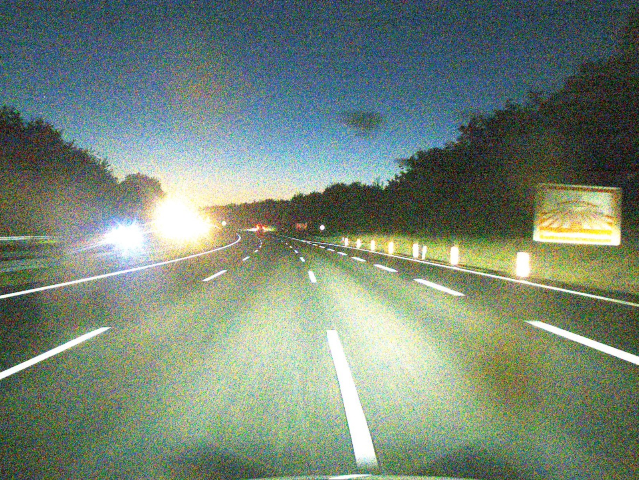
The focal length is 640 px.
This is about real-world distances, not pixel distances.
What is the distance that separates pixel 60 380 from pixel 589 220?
2334 cm

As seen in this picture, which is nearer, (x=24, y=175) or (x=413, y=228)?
(x=413, y=228)

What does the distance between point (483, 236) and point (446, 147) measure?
103 feet

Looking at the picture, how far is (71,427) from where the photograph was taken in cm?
521

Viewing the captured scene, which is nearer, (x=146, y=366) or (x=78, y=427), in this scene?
(x=78, y=427)

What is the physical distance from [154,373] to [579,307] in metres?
10.6

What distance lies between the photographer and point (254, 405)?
231 inches

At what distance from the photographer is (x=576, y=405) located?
5962 mm

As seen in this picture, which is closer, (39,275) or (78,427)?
(78,427)

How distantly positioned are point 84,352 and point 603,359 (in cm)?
680

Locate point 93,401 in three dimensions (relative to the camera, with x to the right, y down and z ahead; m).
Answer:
(-2.09, 1.42, 6.03)

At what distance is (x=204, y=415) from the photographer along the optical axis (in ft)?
18.3

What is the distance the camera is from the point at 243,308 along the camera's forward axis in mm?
13916

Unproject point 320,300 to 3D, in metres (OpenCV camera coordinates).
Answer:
(0.02, 1.41, 15.78)

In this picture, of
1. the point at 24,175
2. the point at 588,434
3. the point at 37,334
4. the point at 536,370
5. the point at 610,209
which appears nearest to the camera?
the point at 588,434

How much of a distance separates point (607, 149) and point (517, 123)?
63.9 ft

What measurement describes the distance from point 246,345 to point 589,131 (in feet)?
84.5

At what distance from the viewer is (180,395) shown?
6.32m

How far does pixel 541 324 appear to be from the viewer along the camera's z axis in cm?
1165

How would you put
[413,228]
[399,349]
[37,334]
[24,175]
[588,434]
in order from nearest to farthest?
[588,434], [399,349], [37,334], [413,228], [24,175]

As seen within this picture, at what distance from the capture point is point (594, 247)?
2982cm

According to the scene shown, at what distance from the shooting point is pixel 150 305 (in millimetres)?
14204

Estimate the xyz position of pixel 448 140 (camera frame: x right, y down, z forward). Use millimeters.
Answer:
(14857, -10897, 73685)
